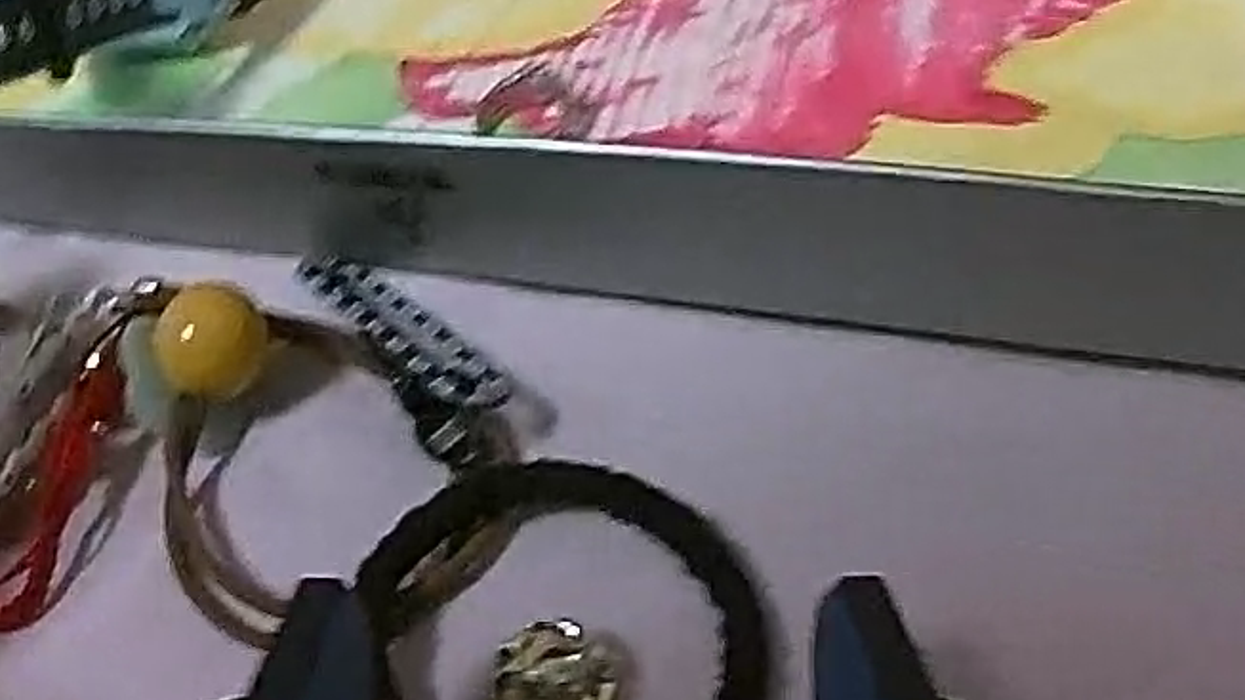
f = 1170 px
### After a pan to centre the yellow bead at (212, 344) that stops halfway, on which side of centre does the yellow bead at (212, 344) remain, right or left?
Left.

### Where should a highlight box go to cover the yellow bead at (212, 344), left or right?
Left.

